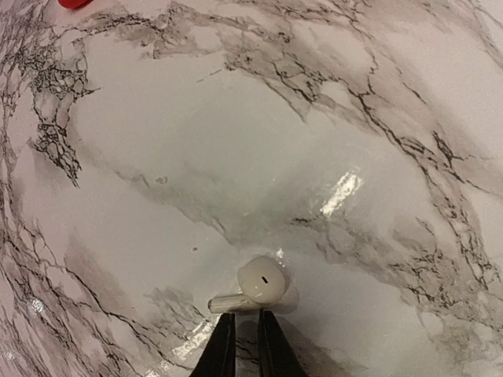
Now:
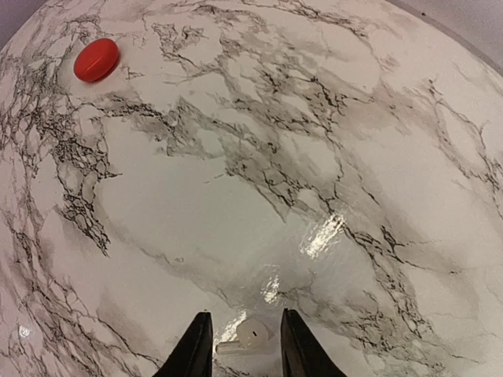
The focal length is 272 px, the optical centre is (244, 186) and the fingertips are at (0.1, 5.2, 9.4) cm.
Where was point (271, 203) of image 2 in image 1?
[285, 98]
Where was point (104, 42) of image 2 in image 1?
out of view
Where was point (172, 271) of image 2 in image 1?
[152, 196]
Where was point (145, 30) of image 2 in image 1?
out of view
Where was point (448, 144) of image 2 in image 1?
[495, 50]
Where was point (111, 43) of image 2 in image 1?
out of view
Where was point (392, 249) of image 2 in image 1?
[449, 163]
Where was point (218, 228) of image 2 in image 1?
[214, 133]
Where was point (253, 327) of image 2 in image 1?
[262, 270]
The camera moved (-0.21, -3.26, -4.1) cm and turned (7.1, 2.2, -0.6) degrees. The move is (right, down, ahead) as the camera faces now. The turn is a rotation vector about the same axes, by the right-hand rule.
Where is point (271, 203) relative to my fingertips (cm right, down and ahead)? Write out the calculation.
Same point in image 1: (285, 98)
Lens distortion: small
With the camera's turn undone = (285, 98) rotated by (-7.1, -2.2, 0.6) degrees = (274, 135)
Parallax in y = 135 - 203 = -68 px
Pixels from centre = 135 - 186 = -51 px
Depth = (focal length * move down - pixels from centre * move ahead) / parallax = (272 * (-3.26) - (-51) * (-4.1)) / (-68) = (-886.72 - 209.1) / (-68) = -1095.82 / (-68) = 16.1 cm
Right of the camera = (x - centre x) * depth / focal length = (271 - 244) * 16.1 / 272 = 1.6 cm
Down from the camera = (y - centre y) * depth / focal length = (203 - 186) * 16.1 / 272 = 1.0 cm
From the fingertips = (right, down, depth) - fingertips = (1.6, 1.0, 16.1) - (0.1, 5.2, 9.4) = (1.5, -4.2, 6.7) cm
If I closed now, would that point be between the fingertips? no
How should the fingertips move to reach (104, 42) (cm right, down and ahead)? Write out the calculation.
Same point in image 1: out of view, so can't triangulate
Depth ≈ 20.9 cm
Right of the camera ≈ -13.4 cm
Down from the camera ≈ -13.7 cm
From the fingertips = (right, down, depth) - fingertips = (-13.4, -13.7, 20.9) - (0.1, 5.2, 9.4) = (-13.5, -18.9, 11.5) cm
If I closed now, would that point be between the fingertips? no
